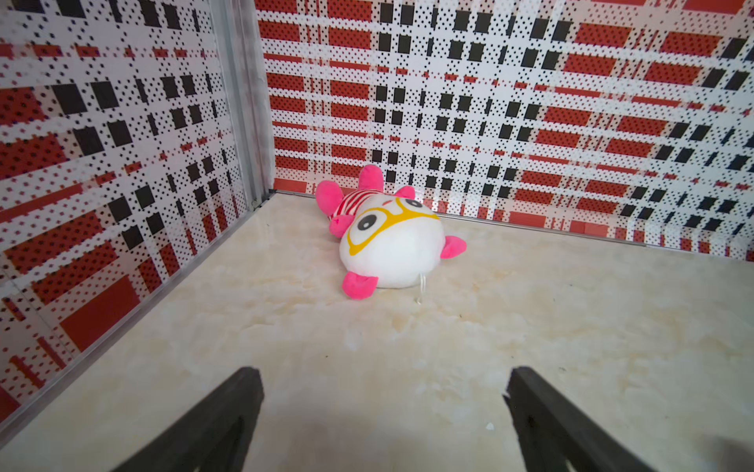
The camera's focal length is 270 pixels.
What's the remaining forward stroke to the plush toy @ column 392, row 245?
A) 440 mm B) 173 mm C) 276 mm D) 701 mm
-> B
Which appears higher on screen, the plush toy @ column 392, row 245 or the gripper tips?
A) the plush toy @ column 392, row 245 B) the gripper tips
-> A
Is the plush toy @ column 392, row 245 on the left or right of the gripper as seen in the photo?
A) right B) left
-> A
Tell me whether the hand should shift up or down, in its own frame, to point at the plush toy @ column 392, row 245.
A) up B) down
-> B
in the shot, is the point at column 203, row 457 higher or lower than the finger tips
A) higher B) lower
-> B
